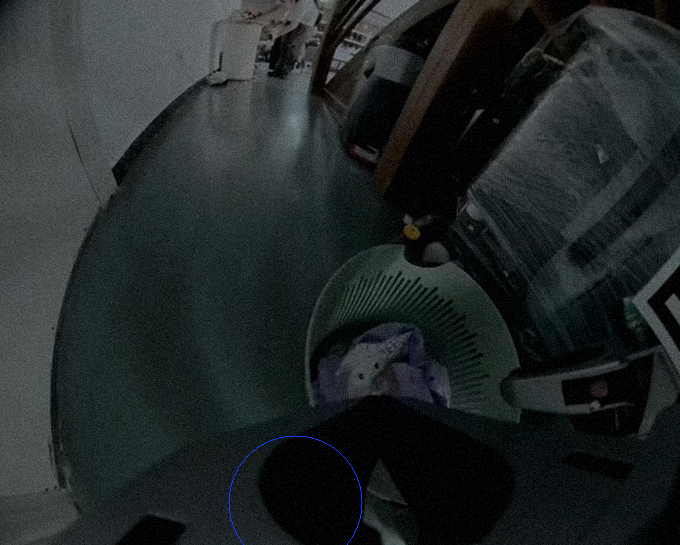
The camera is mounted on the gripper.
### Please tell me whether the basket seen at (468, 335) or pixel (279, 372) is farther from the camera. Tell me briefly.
Probably pixel (279, 372).

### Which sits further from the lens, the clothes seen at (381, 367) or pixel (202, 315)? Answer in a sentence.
Pixel (202, 315) is farther.

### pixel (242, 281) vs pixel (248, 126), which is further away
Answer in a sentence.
Pixel (248, 126) is the more distant one.

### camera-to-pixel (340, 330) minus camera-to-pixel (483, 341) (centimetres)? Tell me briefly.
By about 17.3 cm.

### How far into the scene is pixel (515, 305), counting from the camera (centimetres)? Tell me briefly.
42.5 cm, roughly.

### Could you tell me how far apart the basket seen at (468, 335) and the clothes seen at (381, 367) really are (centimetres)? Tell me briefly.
Best guess: 18.3 cm.

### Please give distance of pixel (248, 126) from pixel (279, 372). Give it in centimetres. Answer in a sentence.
I get 140.4 cm.

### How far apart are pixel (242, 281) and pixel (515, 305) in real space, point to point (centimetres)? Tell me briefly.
Best guess: 73.0 cm.

